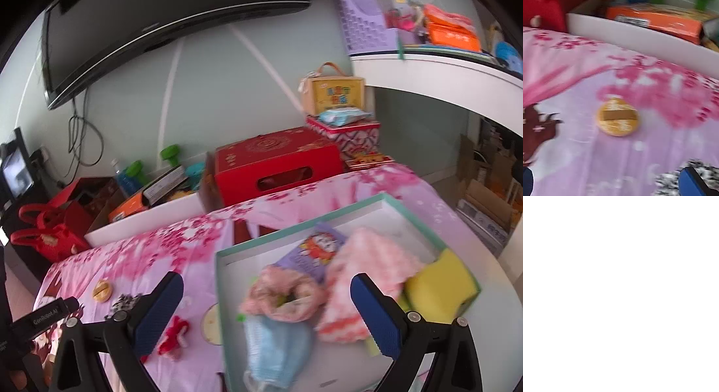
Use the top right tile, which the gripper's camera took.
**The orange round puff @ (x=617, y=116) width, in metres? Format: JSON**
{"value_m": 0.052}

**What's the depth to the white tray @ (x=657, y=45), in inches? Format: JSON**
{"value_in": 14.1}

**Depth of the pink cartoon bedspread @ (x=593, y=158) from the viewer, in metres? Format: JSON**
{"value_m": 0.223}

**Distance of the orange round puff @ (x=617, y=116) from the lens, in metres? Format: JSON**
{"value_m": 0.241}

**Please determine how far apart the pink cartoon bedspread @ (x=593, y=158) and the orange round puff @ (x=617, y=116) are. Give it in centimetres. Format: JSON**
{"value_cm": 5.8}

